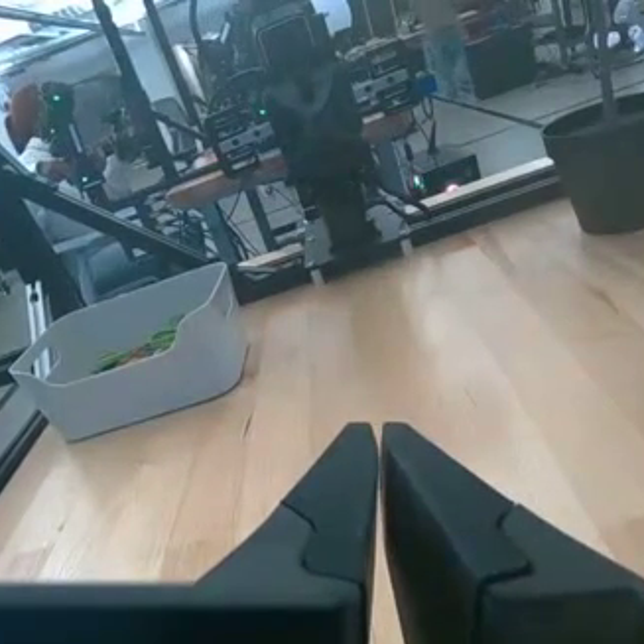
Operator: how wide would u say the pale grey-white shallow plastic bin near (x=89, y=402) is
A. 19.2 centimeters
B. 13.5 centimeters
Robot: A.
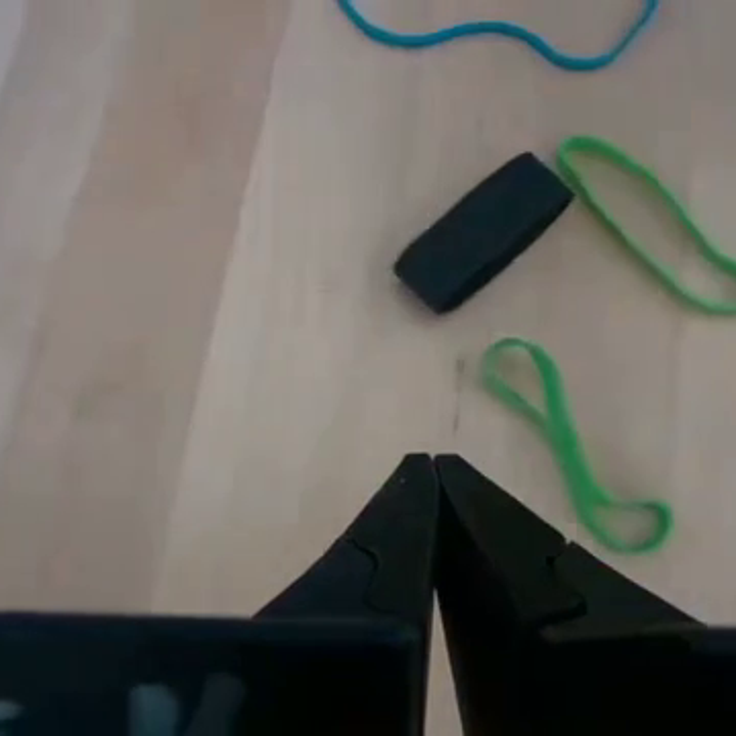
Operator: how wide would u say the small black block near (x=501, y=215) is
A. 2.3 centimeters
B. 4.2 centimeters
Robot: A.
